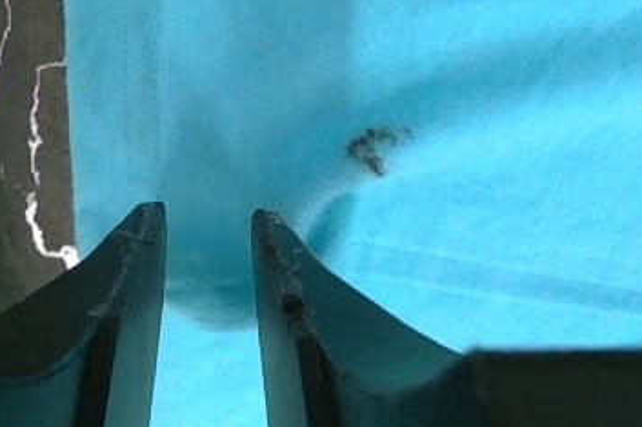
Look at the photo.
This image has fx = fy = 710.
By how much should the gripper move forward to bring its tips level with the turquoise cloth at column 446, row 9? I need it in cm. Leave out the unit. 2.4
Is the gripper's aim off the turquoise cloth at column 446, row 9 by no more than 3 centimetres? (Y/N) N
